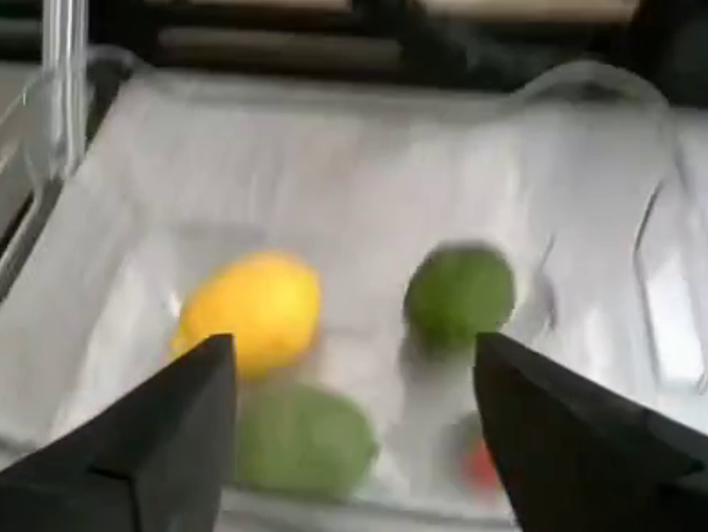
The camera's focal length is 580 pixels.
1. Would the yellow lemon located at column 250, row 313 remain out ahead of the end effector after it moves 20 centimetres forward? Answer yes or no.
no
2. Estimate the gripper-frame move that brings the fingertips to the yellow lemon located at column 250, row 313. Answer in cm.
3.1 centimetres to the left, 4.9 centimetres down and 12.2 centimetres forward
